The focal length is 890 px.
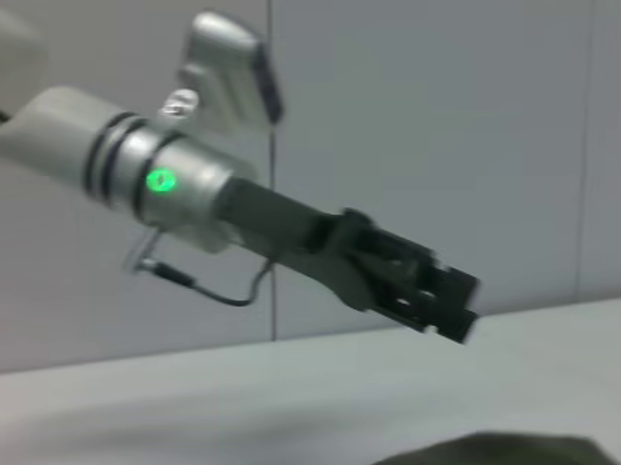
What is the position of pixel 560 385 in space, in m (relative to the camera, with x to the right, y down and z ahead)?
(0.210, 0.129, 0.748)

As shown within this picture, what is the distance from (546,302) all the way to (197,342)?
0.422 metres

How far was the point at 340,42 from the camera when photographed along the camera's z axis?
889 mm

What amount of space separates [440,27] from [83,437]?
54.4 cm

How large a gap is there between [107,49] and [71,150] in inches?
11.34

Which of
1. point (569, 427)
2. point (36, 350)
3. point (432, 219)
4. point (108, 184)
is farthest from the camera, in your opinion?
point (432, 219)

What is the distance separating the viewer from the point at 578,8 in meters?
0.991

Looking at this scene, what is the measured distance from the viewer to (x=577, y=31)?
0.996m

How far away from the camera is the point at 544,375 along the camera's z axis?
0.777 m

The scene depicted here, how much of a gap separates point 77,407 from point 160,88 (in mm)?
298

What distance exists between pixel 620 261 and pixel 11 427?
72.9 cm

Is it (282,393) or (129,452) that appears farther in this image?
(282,393)

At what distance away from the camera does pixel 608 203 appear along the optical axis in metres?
1.055

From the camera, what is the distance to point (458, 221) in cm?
97.7

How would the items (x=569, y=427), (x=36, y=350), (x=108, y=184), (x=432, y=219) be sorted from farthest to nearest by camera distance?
(x=432, y=219) > (x=36, y=350) > (x=569, y=427) > (x=108, y=184)

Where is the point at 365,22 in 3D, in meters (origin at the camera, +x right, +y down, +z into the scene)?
(0.055, -0.208, 0.896)

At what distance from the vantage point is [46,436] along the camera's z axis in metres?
0.652

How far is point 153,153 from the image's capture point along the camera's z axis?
0.544m

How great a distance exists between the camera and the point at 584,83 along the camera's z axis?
3.321 ft

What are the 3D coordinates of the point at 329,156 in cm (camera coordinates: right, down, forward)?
(1.9, -7.7, 90.4)

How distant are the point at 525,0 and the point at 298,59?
269mm

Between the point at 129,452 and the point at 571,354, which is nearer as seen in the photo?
the point at 129,452
